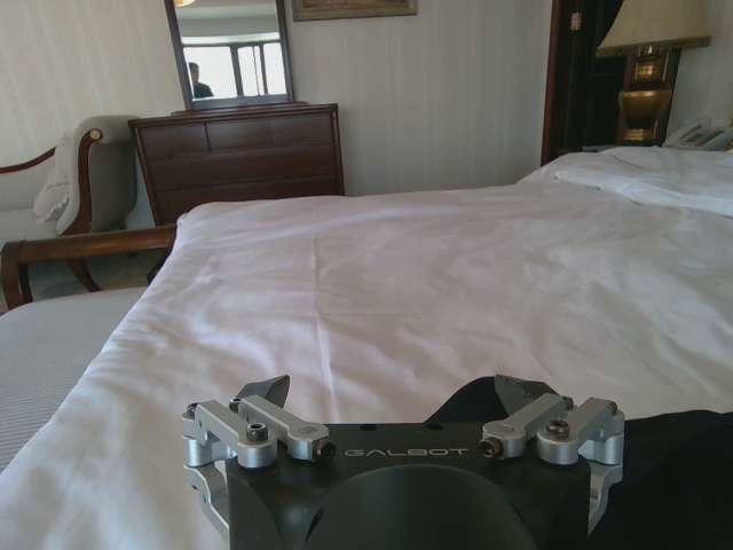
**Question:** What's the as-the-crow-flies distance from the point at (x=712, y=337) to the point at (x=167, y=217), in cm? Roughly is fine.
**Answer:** Approximately 268 cm.

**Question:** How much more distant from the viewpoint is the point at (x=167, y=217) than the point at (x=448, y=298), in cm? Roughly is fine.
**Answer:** Approximately 201 cm.

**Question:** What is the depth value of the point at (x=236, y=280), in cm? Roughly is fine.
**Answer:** Approximately 73 cm.

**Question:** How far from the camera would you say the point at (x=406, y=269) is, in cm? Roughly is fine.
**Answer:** Approximately 71 cm.

